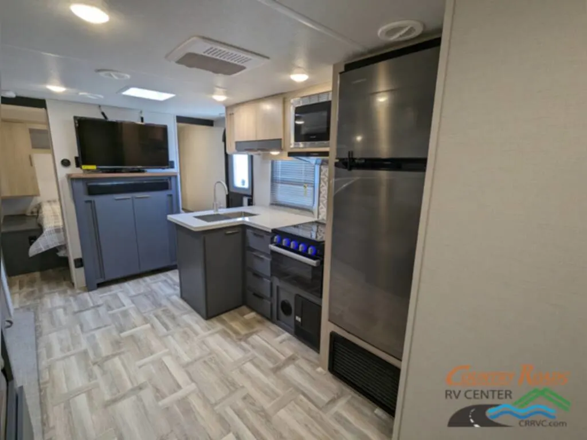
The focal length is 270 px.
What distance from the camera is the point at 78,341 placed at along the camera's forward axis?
2.33m

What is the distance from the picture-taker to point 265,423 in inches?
64.2

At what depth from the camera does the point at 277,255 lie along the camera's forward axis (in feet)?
7.82

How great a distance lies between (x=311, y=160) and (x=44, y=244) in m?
3.53

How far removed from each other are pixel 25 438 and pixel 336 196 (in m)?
1.89

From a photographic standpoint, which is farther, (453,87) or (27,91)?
(27,91)

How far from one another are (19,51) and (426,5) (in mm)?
2197

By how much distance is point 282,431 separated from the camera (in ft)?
5.20

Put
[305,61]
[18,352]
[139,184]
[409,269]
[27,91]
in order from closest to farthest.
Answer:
1. [409,269]
2. [305,61]
3. [18,352]
4. [27,91]
5. [139,184]

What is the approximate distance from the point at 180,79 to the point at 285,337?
2.33 meters

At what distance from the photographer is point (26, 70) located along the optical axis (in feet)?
6.38

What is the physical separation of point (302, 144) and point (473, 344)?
180 cm

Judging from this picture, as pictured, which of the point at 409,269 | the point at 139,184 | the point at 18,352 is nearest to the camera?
the point at 409,269

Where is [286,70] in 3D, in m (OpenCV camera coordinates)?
(-0.05, -1.04, 1.89)

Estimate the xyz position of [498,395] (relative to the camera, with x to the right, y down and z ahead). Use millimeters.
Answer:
(682, 583, 904)

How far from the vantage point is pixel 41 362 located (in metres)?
2.09

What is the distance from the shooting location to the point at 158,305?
2.93 m

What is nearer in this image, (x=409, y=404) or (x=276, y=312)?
(x=409, y=404)

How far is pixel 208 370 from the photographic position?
2033 mm

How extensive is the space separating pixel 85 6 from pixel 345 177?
1430 mm

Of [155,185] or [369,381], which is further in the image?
[155,185]

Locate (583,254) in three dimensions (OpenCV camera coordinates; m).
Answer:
(0.77, 0.09, 0.72)

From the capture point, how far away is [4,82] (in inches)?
87.6
